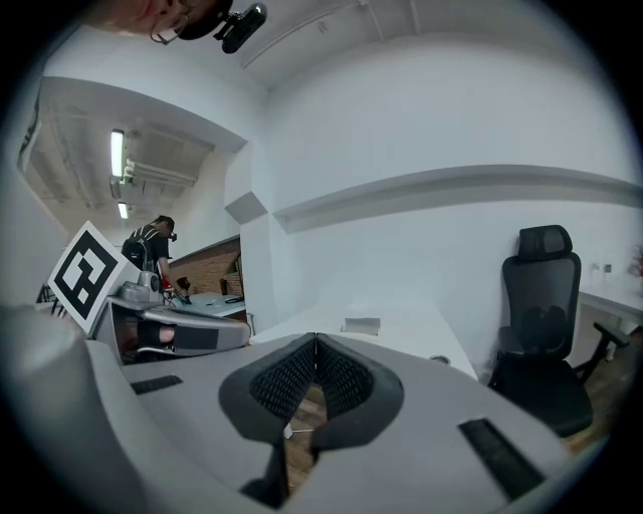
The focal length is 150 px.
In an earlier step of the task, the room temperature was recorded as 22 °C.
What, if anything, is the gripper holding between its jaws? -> Nothing.
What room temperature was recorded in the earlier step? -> 22 °C.
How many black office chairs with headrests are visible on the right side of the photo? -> There is one black office chair with a headrest.
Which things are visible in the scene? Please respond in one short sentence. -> The scene includes a black office chair, white desks, a black-and-white marker, ceiling lights, a gripper and a person wearing a backpack.
Nearer to camera: the spot located at (361, 325), or the spot at pixel (439, 232)? -> spot located at (361, 325)
